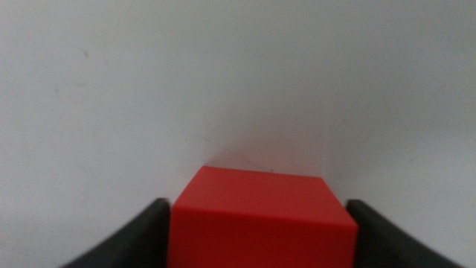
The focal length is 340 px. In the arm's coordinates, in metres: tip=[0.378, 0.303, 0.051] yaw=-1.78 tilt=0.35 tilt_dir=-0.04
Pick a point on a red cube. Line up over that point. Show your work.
Red cube: at (260, 219)
Going straight down, the gripper lands at: (253, 226)
Error right in the picture ≈ 0.002 m
Error up in the picture ≈ 0.009 m
Picture right, in the arm's axes = (cos(yaw), sin(yaw)) = (cos(-1.78), sin(-1.78)) = (-0.208, -0.978)
Picture up, in the arm's axes = (-sin(yaw), cos(yaw)) = (0.978, -0.208)
Move = error right × picture right + error up × picture up = 0.002 × (-0.208, -0.978) + 0.009 × (0.978, -0.208) = (0.008, -0.004) m
Target = tip + move = (0.378, 0.303) + (0.008, -0.004) = (0.386, 0.299) m
Distance to move = √(0.008² + (-0.004)²) = 0.009 m
Lined up to begin with (within 0.02 m)? 0.009 < 0.02, so yes
